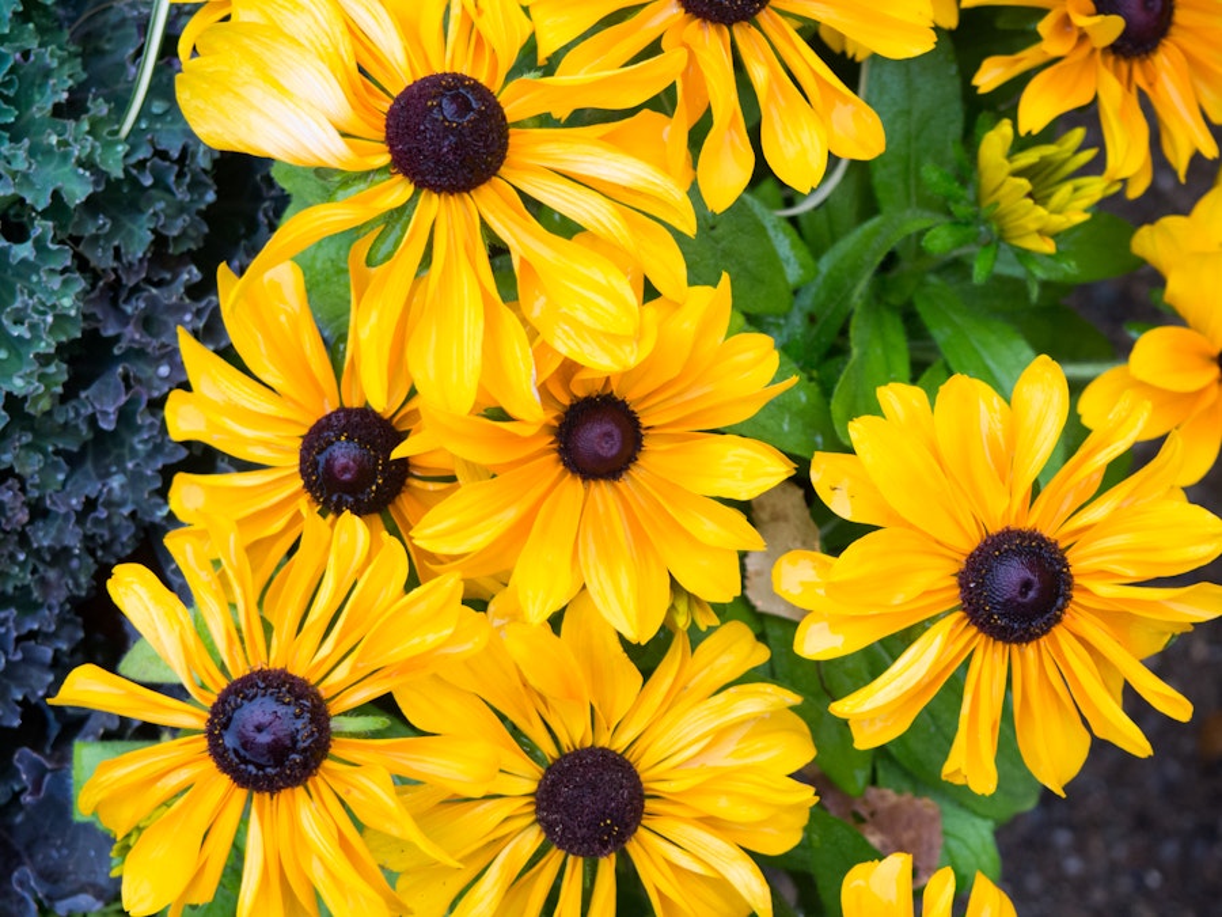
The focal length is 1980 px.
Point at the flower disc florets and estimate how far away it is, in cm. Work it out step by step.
Pixel: (269, 730)
Endpoints: (208, 753), (326, 709)
Size in pixels = √((326 − 208)² + (753 − 709)²) = 126 px
Real size ≈ 2.1 cm
Distance = focal length × real size / size in pixels = 1980 × 2.1 / 126 = 33.0 cm
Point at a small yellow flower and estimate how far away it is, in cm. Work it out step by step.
Pixel: (1036, 186)
Endpoints: (979, 174), (1114, 193)
Size in pixels = √((1114 − 979)² + (193 − 174)²) = 136 px
Real size ≈ 2.5 cm
Distance = focal length × real size / size in pixels = 1980 × 2.5 / 136 = 36.4 cm
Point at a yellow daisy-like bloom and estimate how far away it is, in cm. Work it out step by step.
Pixel: (619, 474)
Endpoints: (465, 575), (777, 363)
Size in pixels = √((777 − 465)² + (575 − 363)²) = 377 px
Real size ≈ 6.5 cm
Distance = focal length × real size / size in pixels = 1980 × 6.5 / 377 = 34.1 cm
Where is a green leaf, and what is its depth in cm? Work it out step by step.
Pixel: (815, 711)
Endpoints: (766, 614), (861, 792)
Size in pixels = √((861 − 766)² + (792 − 614)²) = 202 px
Real size ≈ 4.0 cm
Distance = focal length × real size / size in pixels = 1980 × 4.0 / 202 = 39.2 cm
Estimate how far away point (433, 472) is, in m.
0.361
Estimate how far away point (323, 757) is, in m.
0.333
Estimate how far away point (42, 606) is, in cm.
41.6
